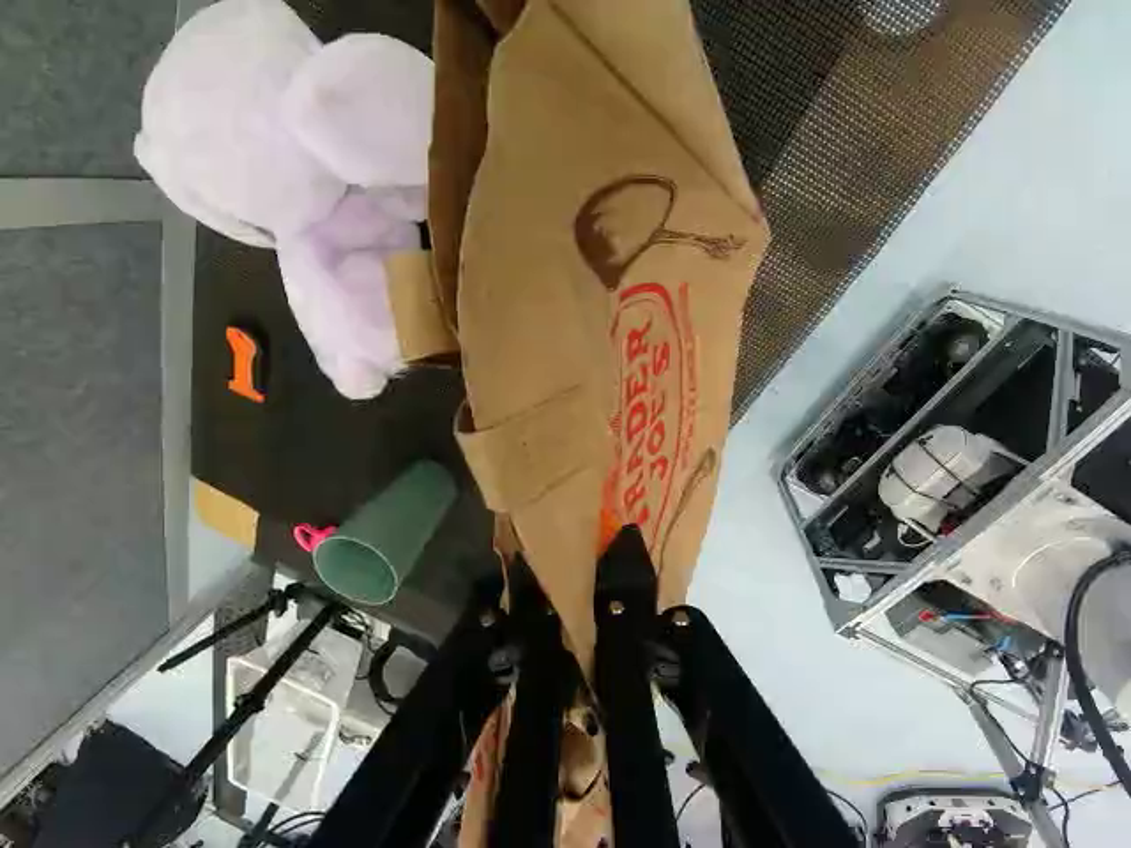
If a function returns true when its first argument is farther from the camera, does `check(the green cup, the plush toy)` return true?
yes
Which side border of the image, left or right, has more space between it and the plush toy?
right
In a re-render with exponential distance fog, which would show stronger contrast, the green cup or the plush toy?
the plush toy
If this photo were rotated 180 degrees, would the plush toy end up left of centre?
no
